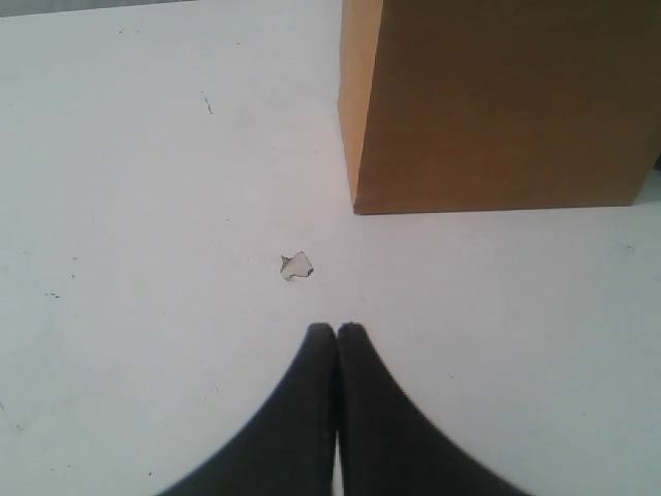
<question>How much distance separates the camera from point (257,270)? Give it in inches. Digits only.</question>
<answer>13.2</answer>
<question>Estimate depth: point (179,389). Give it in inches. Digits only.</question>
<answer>10.7</answer>
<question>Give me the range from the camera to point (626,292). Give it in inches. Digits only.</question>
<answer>12.9</answer>
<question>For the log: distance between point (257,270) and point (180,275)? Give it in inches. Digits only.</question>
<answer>2.0</answer>
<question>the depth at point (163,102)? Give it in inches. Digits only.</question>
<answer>20.0</answer>
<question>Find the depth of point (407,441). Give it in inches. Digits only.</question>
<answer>2.8</answer>
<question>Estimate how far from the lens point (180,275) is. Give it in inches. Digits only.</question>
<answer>13.1</answer>
